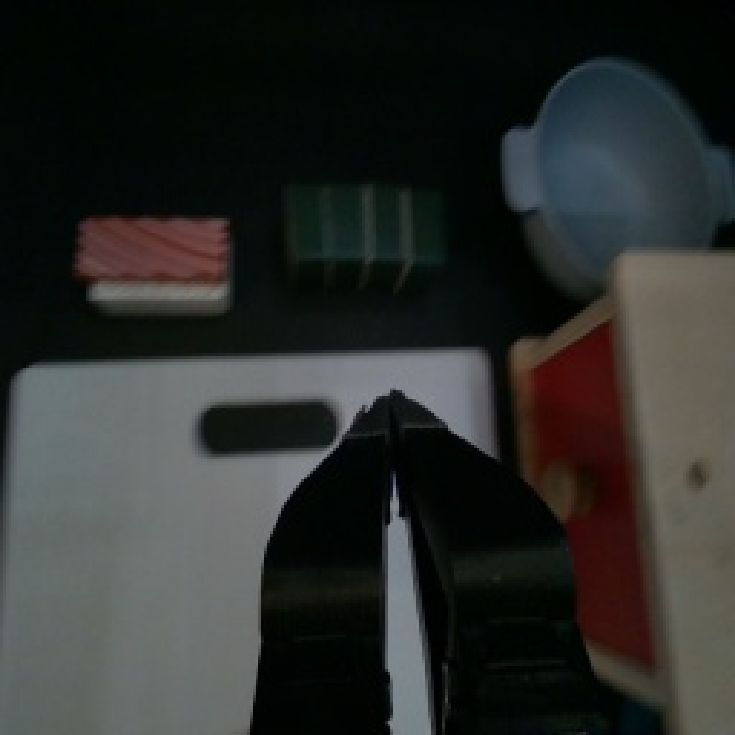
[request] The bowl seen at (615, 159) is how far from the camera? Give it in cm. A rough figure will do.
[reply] 32
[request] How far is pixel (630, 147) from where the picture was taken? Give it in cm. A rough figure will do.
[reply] 32
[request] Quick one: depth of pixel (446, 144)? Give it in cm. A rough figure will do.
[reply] 32
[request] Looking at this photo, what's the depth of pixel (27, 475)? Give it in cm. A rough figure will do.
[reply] 24
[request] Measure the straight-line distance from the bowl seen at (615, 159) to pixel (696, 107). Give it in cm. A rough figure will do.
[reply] 10
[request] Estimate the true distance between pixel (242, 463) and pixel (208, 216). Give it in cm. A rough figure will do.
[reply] 12
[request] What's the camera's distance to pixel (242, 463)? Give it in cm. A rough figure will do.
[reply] 26
